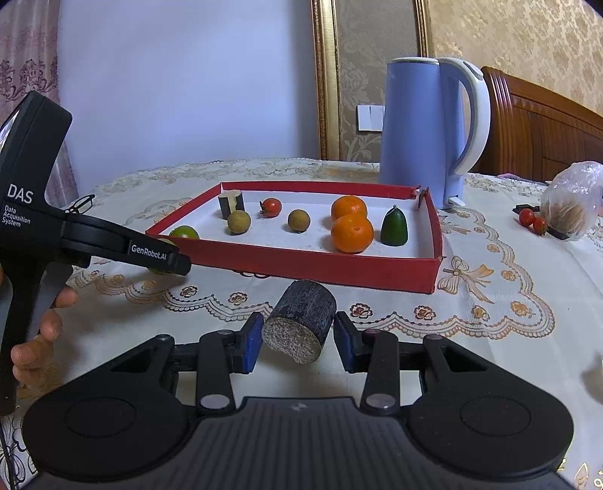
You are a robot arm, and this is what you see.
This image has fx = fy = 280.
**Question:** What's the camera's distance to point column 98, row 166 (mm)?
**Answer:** Approximately 1061 mm.

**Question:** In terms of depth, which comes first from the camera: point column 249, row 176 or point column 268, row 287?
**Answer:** Point column 268, row 287 is closer to the camera.

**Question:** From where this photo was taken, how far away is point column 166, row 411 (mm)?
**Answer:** I'd say 49 mm.

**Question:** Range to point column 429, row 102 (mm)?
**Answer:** That's 328 mm.

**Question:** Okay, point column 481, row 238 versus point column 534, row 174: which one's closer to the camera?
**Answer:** The closer one is point column 481, row 238.

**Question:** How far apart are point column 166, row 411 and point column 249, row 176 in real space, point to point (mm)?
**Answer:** About 574 mm, straight-line.

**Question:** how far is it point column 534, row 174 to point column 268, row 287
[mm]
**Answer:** Just about 1143 mm.

